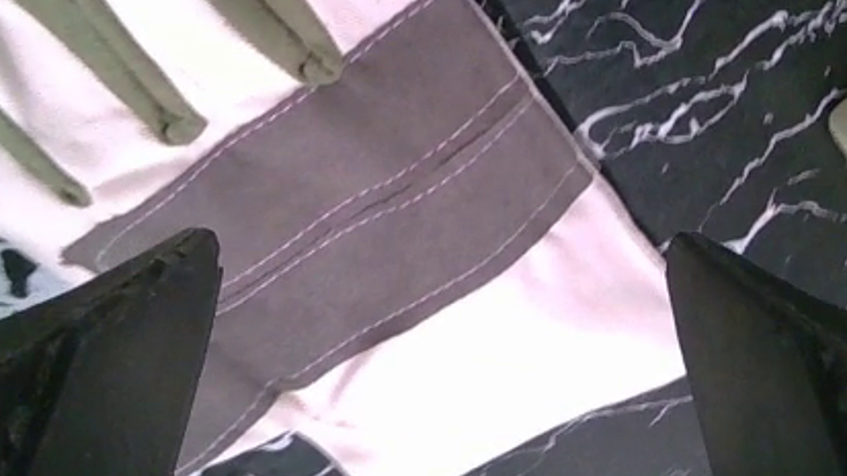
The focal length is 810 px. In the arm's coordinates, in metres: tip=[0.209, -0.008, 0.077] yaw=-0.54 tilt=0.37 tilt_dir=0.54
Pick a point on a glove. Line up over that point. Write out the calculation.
Glove: pixel (113, 42)
Going straight down, the gripper lands at: (397, 83)
Error right in the picture: about -0.066 m
Error up in the picture: about 0.019 m
Picture right, in the arm's axes = (cos(yaw), sin(yaw)) = (cos(-0.54), sin(-0.54)) = (0.858, -0.514)
Picture up, in the arm's axes = (-sin(yaw), cos(yaw)) = (0.514, 0.858)
Move = error right * picture right + error up * picture up = -0.066 * (0.858, -0.514) + 0.019 * (0.514, 0.858) = (-0.047, 0.050) m
Target = tip + move = (0.209, -0.008) + (-0.047, 0.050) = (0.162, 0.042) m
Distance to move = sqrt((-0.047)^2 + 0.050^2) = 0.069 m
Lined up to begin with (within 0.02 m)? 0.069 >= 0.02, so no
